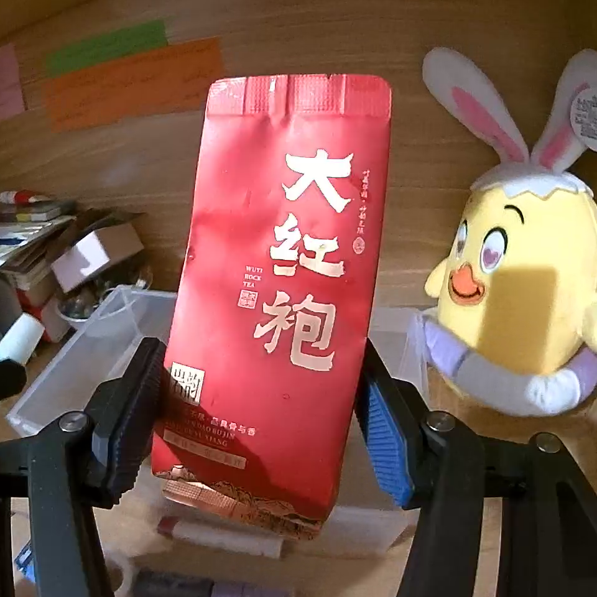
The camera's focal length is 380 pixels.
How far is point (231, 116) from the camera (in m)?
0.105
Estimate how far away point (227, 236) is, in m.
0.104
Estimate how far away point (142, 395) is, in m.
0.091
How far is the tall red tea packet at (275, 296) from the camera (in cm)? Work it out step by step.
Actual size ≈ 5.2 cm
Edge pixels: (181, 281), (369, 312)
Size in the image = √((369 − 181)² + (312 − 281)²) = 191 px
Depth = focal length × actual size / size in the image = 380 × 5.2 / 191 = 10.3 cm
